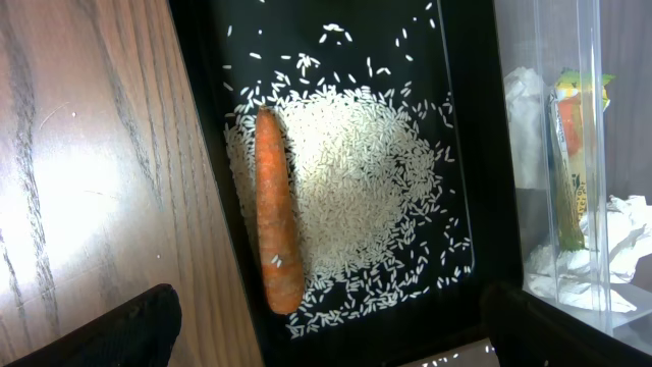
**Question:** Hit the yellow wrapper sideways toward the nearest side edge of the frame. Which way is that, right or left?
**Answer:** right

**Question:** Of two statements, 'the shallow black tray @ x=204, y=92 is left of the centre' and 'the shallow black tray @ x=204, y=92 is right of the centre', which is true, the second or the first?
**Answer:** the first

